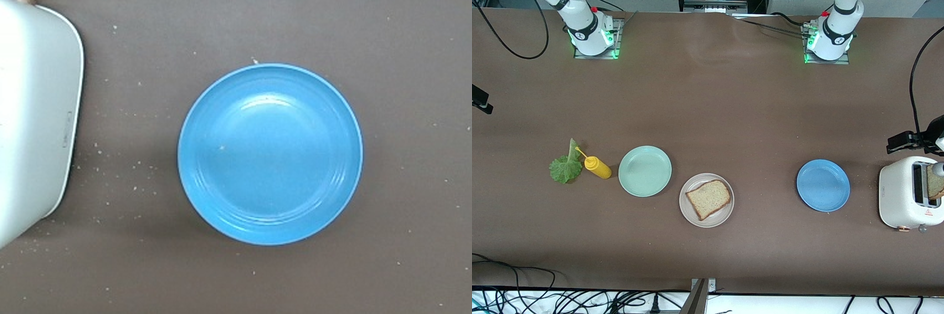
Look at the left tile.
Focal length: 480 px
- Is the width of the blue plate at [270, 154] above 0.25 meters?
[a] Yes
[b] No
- b
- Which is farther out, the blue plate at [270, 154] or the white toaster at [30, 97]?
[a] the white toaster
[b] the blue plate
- b
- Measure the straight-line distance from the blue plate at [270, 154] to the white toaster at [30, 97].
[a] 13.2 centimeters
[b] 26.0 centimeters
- b
